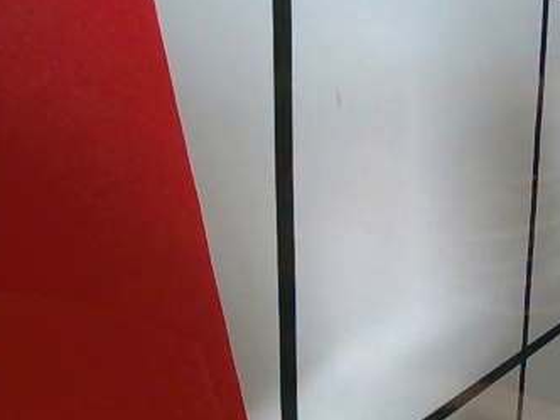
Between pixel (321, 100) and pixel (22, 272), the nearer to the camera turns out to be pixel (22, 272).
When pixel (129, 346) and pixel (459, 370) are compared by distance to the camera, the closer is pixel (129, 346).
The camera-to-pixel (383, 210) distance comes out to 123 millimetres.
